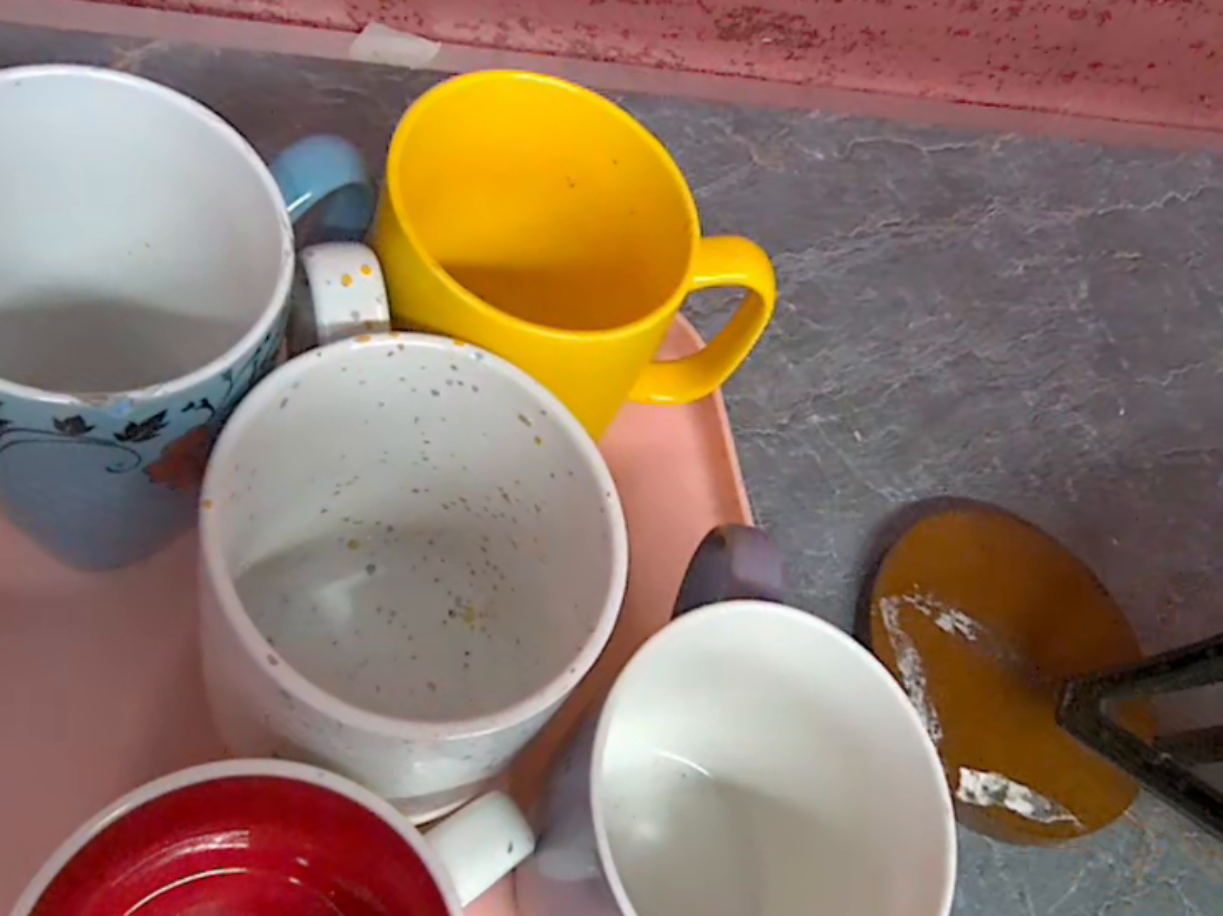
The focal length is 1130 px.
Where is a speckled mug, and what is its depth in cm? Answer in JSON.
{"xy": [407, 490], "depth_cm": 30.3}
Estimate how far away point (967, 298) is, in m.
0.467
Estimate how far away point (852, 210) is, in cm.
46.8
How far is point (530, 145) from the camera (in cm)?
30.6
